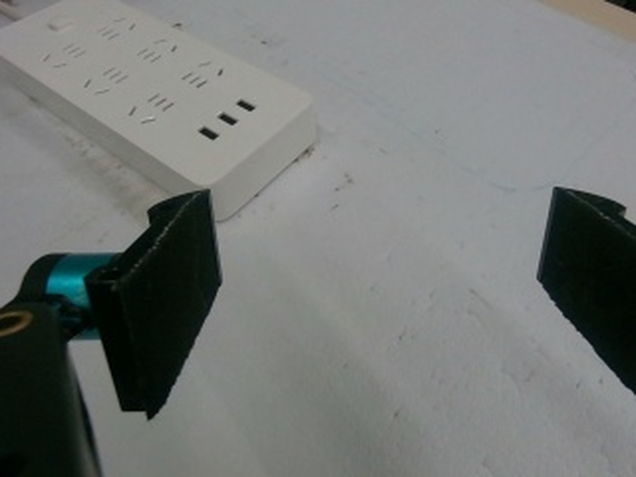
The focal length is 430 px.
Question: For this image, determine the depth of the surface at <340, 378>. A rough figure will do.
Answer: It's 18 centimetres away.

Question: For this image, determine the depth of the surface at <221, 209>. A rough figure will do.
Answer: It's 22 centimetres away.

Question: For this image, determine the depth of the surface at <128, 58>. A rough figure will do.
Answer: It's 27 centimetres away.

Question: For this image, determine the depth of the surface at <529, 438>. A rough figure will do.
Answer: It's 16 centimetres away.

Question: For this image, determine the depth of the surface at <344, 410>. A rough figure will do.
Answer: It's 17 centimetres away.

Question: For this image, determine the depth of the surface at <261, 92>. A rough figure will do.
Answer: It's 25 centimetres away.

